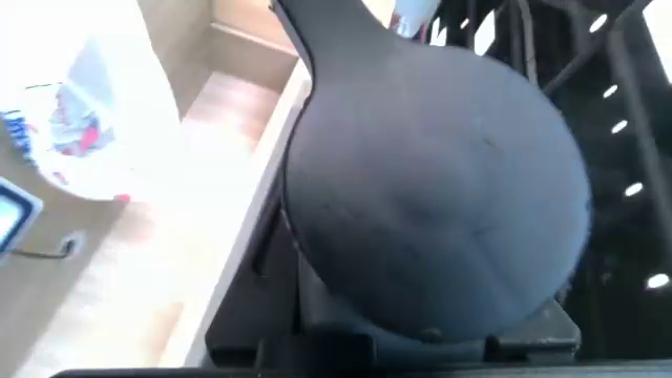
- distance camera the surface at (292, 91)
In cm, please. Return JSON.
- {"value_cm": 78.7}
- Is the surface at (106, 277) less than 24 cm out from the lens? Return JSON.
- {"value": false}
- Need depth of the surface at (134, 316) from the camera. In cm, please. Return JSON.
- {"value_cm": 58.1}
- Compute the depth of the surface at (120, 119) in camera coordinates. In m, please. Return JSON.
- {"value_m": 0.543}
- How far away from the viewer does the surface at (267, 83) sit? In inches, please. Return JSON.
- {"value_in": 36.3}
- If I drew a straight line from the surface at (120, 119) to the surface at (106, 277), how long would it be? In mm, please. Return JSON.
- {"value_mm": 283}
